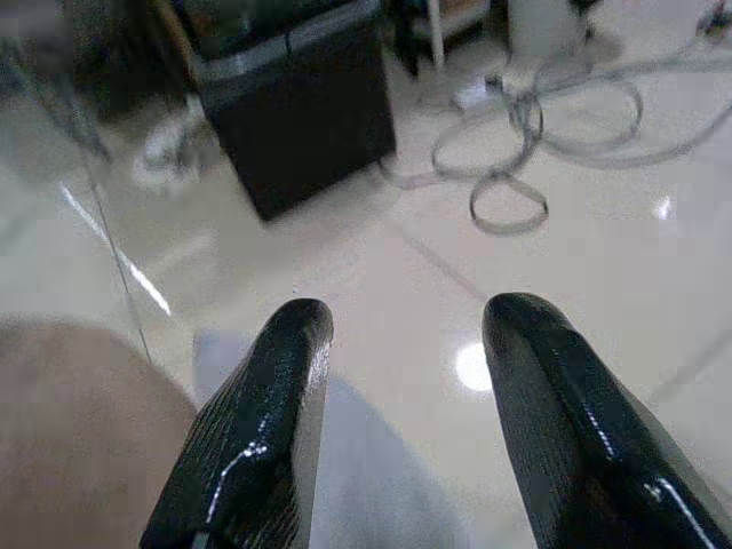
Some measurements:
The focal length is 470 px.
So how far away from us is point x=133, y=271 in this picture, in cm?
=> 105.0 cm.
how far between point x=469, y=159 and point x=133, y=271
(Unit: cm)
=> I get 80.1 cm.
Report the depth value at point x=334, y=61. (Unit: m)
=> It's roughly 0.919 m from the lens.
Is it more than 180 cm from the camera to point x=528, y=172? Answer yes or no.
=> No.
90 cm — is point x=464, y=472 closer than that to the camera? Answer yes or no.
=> Yes.
